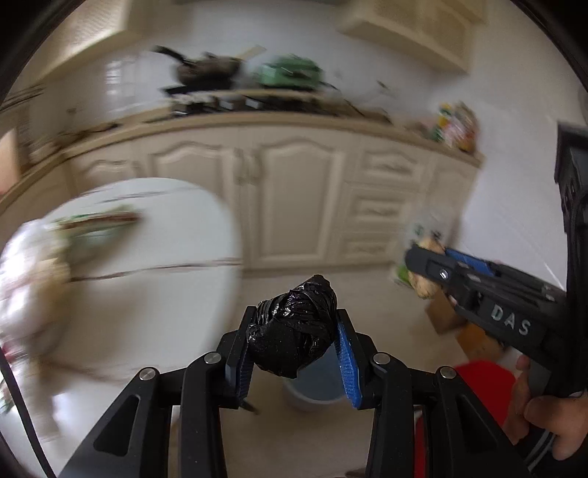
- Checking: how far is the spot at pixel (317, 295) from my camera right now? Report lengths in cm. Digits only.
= 11.2
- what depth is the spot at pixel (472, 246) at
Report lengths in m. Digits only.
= 1.041
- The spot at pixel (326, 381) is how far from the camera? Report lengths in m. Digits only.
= 0.771
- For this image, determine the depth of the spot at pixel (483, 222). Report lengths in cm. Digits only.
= 94.5
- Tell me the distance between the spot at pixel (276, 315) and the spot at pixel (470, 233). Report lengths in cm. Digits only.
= 140.5
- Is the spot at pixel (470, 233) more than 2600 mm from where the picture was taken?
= No.
